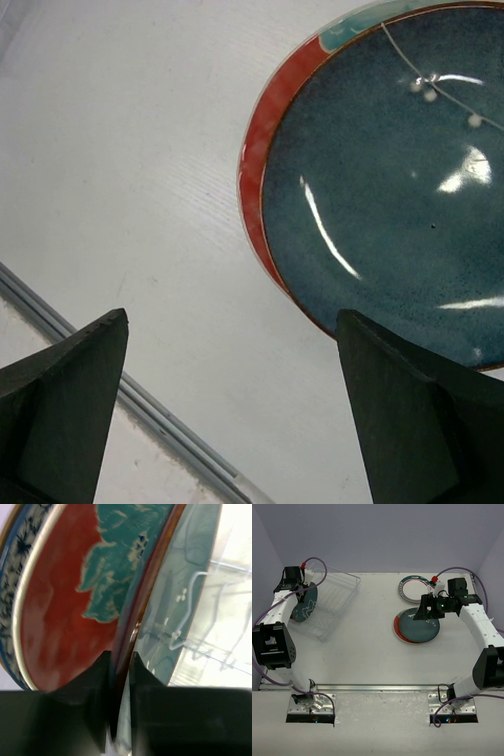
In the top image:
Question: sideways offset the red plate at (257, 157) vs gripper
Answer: 1.9 centimeters right

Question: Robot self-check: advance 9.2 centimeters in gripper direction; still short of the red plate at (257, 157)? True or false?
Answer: true

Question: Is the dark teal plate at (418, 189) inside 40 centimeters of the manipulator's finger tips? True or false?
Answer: true

